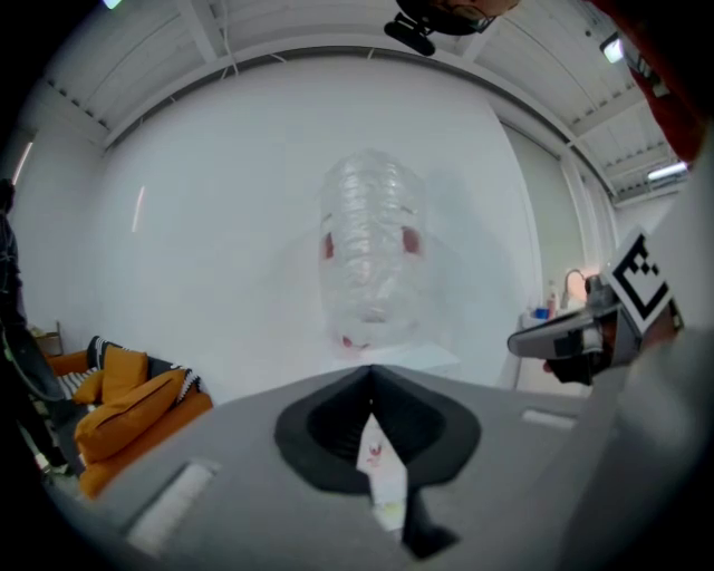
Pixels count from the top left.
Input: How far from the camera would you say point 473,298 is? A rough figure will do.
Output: 68 cm
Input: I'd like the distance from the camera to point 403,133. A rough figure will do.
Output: 68 cm
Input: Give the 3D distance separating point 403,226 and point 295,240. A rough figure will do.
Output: 45 cm
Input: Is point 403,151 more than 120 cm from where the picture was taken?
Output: no
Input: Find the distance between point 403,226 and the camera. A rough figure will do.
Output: 36 cm
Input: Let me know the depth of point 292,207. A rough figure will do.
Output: 63 cm
